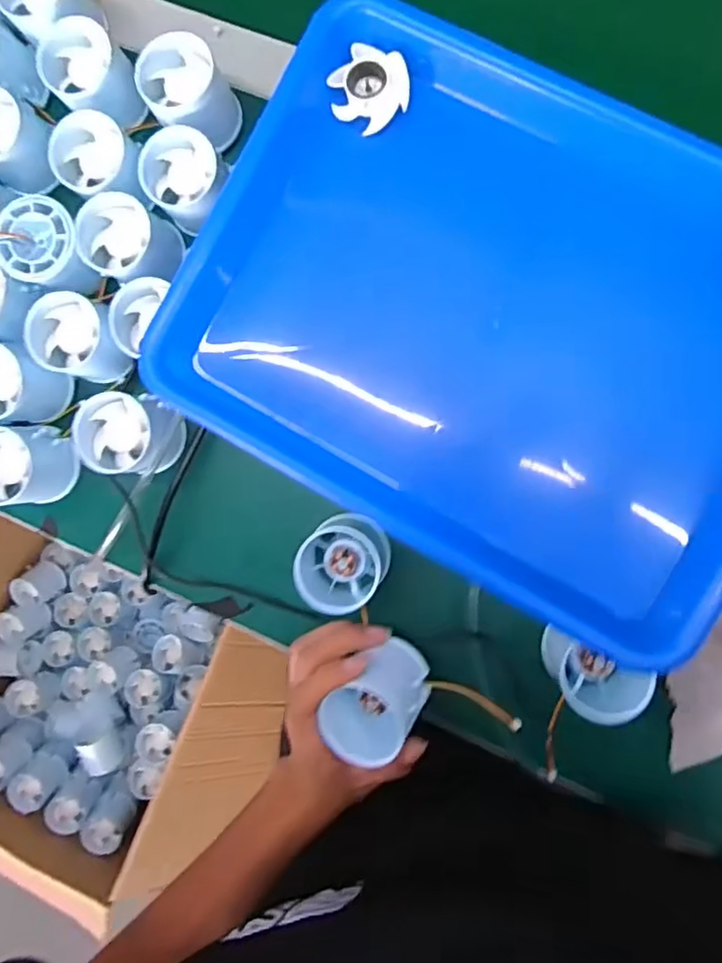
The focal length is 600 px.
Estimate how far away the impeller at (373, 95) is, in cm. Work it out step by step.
Endpoints: (367, 44), (367, 137)
True size: about 5.3 cm
Apparent size = 137 - 44 = 93 px
Distance = focal length * true size / apparent size = 600 * 5.3 / 93 = 34.2 cm
